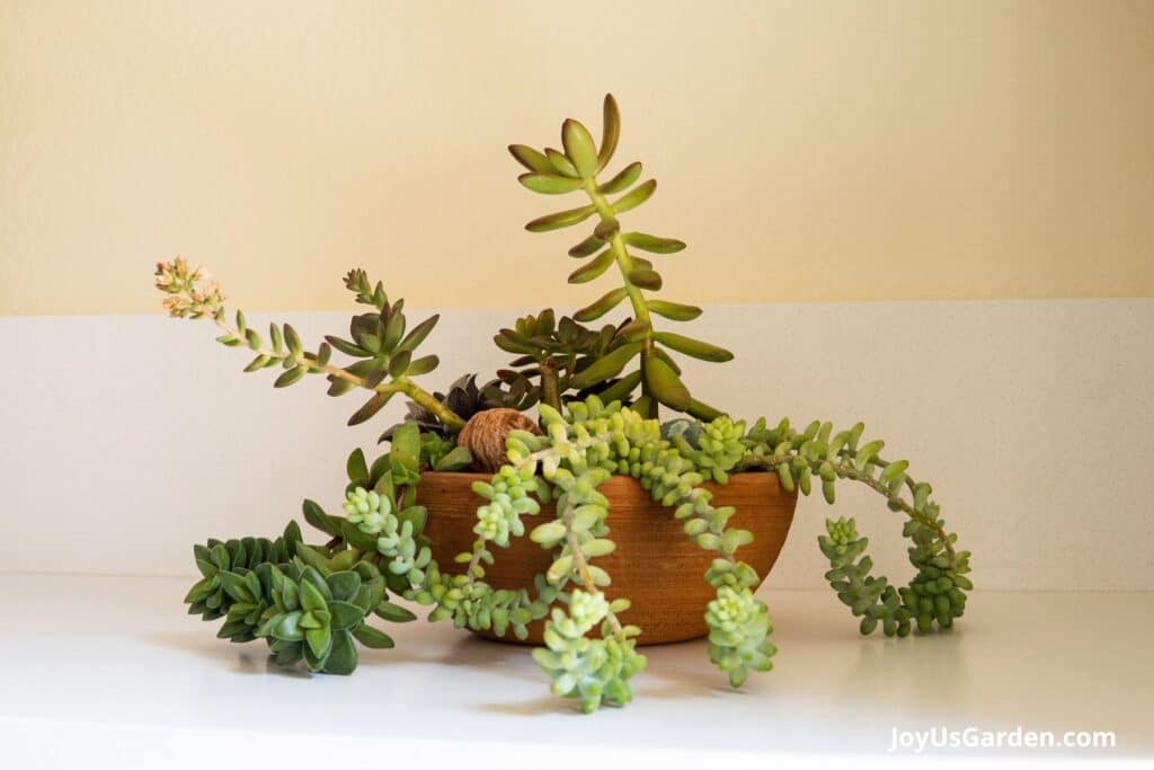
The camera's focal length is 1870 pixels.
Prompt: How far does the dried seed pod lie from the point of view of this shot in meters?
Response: About 1.1 m.

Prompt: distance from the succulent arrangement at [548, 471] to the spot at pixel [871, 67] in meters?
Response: About 0.6 m.

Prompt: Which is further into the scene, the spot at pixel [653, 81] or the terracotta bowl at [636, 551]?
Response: The spot at pixel [653, 81].

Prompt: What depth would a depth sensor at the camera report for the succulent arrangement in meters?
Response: About 1.1 m.

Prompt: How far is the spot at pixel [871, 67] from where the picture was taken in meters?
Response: About 1.5 m.

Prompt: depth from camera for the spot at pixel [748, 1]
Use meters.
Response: About 1.5 m.

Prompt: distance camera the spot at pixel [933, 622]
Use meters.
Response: About 1.2 m.

